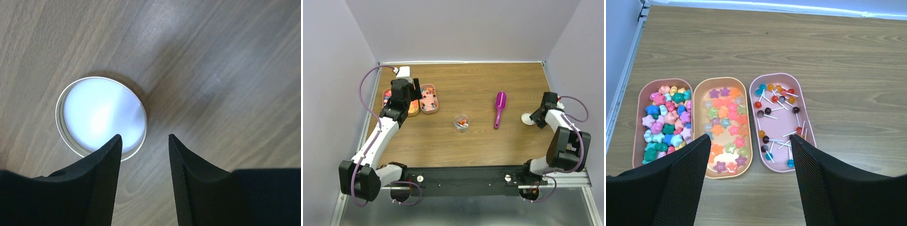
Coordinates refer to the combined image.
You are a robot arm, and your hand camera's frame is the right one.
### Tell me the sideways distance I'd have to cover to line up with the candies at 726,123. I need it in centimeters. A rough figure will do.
To line the gripper up with the candies at 726,123, it needs to move 6 cm left.

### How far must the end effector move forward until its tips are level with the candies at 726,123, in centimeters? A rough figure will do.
The candies at 726,123 lies ahead of the gripper tips, along the gripper axis, by 14 cm.

